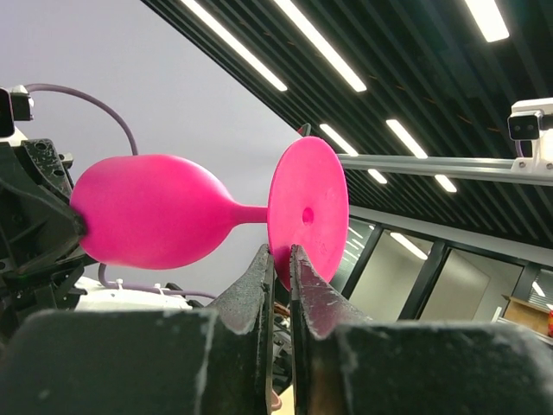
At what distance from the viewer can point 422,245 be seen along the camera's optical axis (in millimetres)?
4421

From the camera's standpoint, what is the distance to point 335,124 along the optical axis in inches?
133.27

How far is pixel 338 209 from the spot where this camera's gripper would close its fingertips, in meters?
0.05

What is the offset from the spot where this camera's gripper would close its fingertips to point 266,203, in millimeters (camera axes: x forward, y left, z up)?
(817, 42, 32)

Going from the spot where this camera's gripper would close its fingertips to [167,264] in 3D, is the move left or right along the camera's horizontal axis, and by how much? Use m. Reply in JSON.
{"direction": "left", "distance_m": 0.069}

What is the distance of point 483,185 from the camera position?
3063 mm

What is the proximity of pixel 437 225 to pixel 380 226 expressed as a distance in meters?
0.76

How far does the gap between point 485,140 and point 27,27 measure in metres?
2.62

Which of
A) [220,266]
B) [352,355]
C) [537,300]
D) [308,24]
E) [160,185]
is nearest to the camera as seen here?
[352,355]

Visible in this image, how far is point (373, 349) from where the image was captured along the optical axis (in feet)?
0.10

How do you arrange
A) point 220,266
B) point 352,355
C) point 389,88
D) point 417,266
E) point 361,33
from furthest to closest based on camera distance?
point 417,266 > point 389,88 > point 361,33 > point 220,266 > point 352,355

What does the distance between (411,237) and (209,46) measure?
3391 millimetres

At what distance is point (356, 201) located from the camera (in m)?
5.24

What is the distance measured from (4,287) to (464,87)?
240.8cm

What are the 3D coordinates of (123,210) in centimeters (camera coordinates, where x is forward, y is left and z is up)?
(19.3, 9.0, -0.1)

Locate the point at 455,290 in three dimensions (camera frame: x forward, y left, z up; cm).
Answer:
(398.2, -207.9, -97.4)

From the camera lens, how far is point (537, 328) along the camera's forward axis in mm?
2846

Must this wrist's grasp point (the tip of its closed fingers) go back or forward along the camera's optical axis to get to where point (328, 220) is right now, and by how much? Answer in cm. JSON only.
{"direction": "forward", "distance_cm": 2.3}

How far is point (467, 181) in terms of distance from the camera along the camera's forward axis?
317.0 centimetres

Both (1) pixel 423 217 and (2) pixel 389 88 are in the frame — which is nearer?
(2) pixel 389 88

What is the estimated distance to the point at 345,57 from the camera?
2393 millimetres

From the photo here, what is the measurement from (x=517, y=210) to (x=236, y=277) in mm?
3220

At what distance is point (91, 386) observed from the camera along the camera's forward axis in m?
0.03

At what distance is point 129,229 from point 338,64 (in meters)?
2.52

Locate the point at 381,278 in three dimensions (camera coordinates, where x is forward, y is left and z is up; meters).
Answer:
(4.478, -1.336, -0.940)

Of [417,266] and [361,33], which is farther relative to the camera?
[417,266]

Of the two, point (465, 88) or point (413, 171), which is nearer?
point (413, 171)
